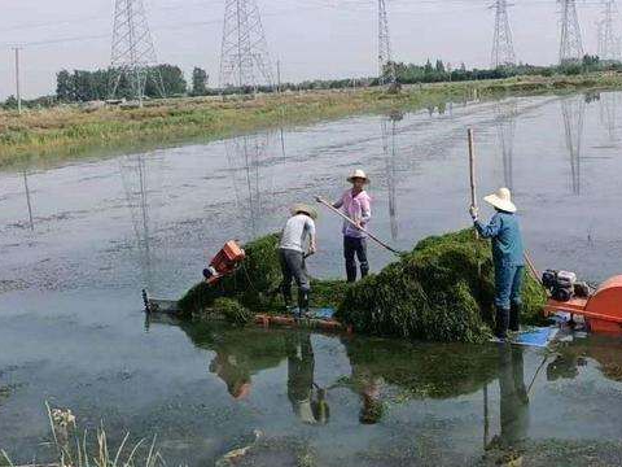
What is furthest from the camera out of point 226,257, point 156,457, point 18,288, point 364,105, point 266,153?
point 364,105

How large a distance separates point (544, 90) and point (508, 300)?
6742cm

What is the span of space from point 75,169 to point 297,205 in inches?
900

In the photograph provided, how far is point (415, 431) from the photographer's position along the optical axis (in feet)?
22.3

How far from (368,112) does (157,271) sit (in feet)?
158

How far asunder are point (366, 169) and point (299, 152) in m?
7.38

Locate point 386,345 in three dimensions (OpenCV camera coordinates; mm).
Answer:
(848, 1254, 8987)

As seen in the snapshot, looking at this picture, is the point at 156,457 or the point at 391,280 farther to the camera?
the point at 391,280

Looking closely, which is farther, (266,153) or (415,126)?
(415,126)

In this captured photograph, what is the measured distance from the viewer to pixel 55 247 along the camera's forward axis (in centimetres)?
1599

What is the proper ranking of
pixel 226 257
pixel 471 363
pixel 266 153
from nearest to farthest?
pixel 471 363 < pixel 226 257 < pixel 266 153

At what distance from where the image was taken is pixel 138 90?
66217mm

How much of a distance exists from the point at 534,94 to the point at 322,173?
158 feet

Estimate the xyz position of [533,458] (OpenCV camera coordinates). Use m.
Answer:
(1.71, 1.73, 6.18)

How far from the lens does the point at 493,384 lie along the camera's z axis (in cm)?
770

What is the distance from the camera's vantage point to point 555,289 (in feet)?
29.4

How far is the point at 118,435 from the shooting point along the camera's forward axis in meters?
7.16

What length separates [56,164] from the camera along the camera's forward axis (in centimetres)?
3344

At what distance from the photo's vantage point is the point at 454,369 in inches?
320

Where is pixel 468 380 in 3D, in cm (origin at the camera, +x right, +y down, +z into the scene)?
(153, 143, 783)

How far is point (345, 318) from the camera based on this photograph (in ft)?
31.2

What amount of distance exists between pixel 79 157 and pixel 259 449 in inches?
1228

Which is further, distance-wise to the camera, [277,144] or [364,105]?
[364,105]
